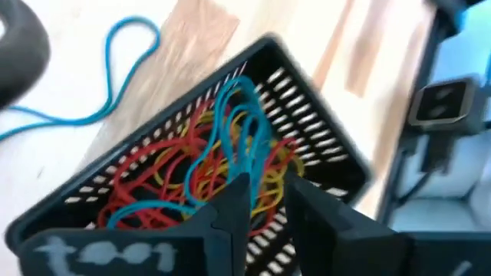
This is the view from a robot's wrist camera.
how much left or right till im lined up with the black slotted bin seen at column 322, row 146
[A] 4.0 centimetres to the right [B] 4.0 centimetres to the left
A

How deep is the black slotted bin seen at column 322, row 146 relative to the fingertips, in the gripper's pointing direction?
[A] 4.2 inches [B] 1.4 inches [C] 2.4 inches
C

